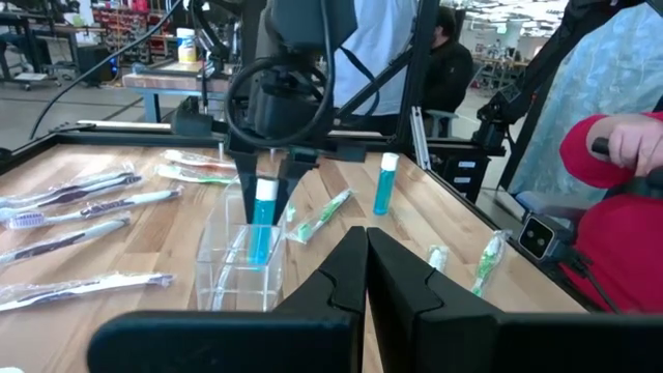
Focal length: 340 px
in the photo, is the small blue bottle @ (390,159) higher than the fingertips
yes

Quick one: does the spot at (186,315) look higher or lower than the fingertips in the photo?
lower

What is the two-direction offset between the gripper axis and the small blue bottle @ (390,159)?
7.5 cm to the right, then 7.8 cm down

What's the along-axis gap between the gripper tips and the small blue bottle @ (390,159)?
about 41.0 cm

